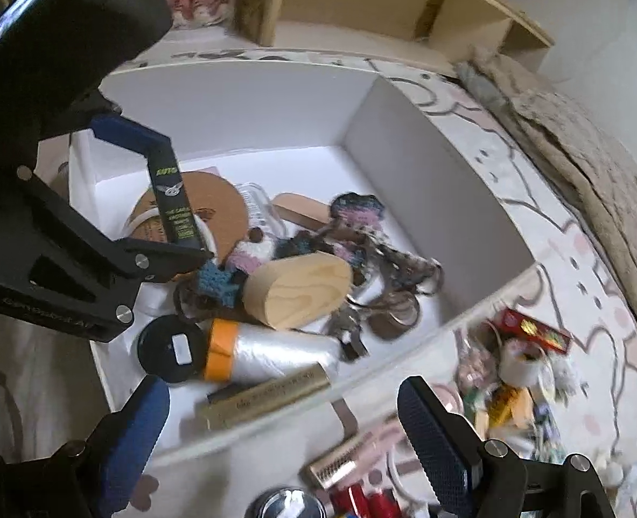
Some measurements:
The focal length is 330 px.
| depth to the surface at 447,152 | 29.3 cm |
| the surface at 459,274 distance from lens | 31.2 cm |
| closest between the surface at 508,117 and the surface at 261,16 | the surface at 261,16 |
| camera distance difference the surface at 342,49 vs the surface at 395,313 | 32.8 cm |
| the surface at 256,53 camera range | 48.2 cm |
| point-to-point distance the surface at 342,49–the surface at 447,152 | 45.3 cm |
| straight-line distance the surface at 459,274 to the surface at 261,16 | 51.5 cm |
